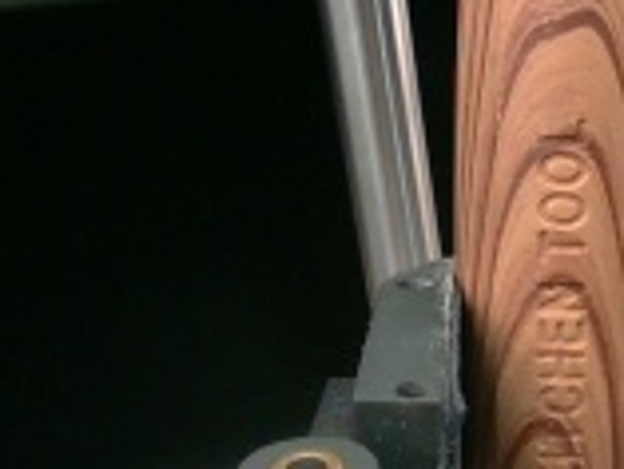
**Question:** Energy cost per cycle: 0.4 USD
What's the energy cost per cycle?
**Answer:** The energy cost per cycle is 0.4 USD.

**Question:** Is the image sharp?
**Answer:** No, the image is rather soft and blurry, with fine details smeared.

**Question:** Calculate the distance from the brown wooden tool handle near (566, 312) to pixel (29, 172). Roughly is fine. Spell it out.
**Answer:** one thousand one hundred fifty-seven millimetres

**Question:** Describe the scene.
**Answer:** A brown, wood-grained object with lettering pressed into it stands along the right side. Beside it are a shiny metal rod and a dark grey angular part, with a round piece with a brassy ring at the bottom edge. The rest of the view is mostly black.

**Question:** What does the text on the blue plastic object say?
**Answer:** The object with text is brown with a wood-grain look rather than blue plastic, and the visible lettering seems to read "KITCHEN TOOL", with its start cut off.

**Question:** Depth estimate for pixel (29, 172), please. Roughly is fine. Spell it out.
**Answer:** one thousand one hundred eighty-four millimetres

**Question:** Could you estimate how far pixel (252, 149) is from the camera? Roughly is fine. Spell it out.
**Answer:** one thousand three hundred five millimetres

